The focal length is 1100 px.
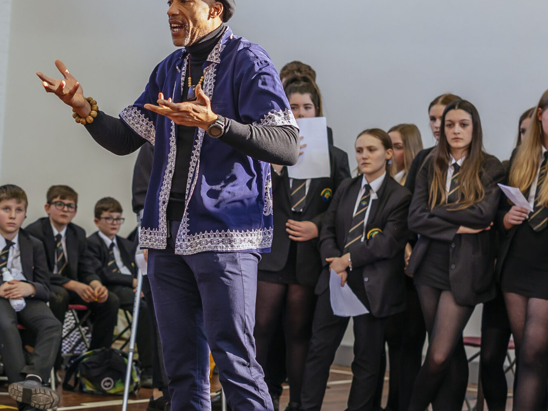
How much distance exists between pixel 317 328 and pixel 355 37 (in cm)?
366

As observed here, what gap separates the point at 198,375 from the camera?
3219 millimetres

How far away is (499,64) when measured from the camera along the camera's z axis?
7931 millimetres

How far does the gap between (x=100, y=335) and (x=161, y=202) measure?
3981 millimetres

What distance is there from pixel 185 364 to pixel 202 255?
0.34 metres

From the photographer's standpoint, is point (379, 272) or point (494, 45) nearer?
point (379, 272)

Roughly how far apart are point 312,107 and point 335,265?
2.51 ft

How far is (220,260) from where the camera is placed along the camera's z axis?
122 inches

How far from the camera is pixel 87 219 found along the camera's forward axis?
9367 millimetres

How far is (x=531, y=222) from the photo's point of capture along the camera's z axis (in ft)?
16.6

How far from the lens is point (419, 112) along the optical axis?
26.8 feet

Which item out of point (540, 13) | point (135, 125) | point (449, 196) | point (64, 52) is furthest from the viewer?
point (64, 52)

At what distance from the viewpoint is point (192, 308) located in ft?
10.6

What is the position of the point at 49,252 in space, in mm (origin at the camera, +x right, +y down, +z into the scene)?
(-1429, 301, 6911)

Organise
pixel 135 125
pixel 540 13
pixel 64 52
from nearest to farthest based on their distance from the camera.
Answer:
1. pixel 135 125
2. pixel 540 13
3. pixel 64 52

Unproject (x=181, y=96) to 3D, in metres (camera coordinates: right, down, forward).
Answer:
(-0.28, -0.33, 3.29)

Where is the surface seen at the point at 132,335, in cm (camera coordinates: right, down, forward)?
(-74, 68, 568)

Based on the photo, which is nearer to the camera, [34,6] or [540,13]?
[540,13]

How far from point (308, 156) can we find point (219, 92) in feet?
7.01

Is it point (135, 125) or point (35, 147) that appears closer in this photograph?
point (135, 125)

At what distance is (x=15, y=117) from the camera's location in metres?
9.69

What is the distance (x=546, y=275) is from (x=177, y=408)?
2.33 metres

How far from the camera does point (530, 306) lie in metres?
4.99
